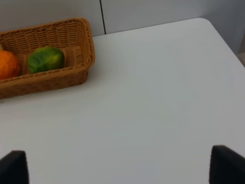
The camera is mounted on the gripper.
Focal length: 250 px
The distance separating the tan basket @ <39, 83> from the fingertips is 43.2 cm.
